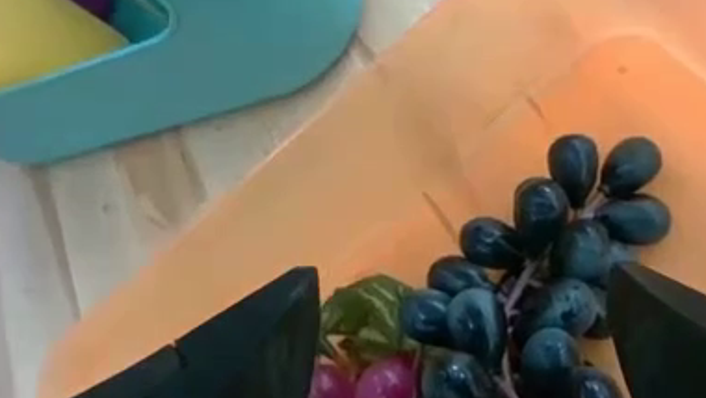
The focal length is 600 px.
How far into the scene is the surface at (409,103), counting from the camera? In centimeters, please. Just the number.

20.9

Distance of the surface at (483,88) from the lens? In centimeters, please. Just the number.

22.4

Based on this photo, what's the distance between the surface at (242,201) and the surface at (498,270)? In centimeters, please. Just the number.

8.7

